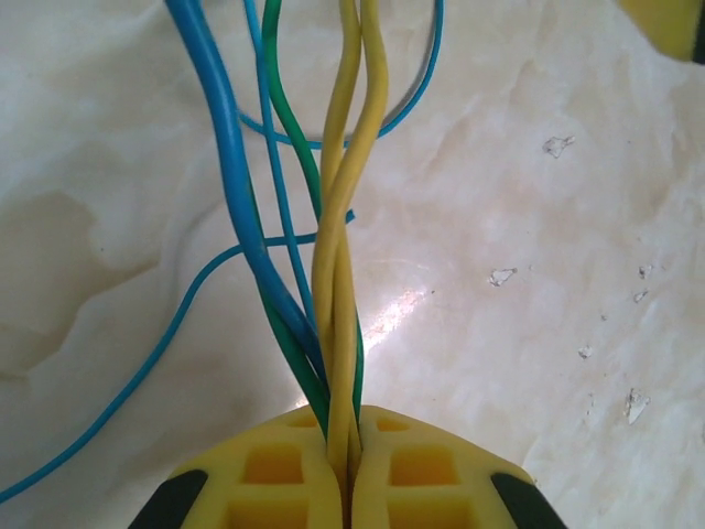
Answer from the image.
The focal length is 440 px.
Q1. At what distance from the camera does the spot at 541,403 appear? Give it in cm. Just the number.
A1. 15.5

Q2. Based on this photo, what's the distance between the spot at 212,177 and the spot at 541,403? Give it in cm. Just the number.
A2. 13.4

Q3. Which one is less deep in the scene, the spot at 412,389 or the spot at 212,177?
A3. spot at 212,177

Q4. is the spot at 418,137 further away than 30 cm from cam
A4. Nope.

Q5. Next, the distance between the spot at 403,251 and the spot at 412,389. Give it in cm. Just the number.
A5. 4.1

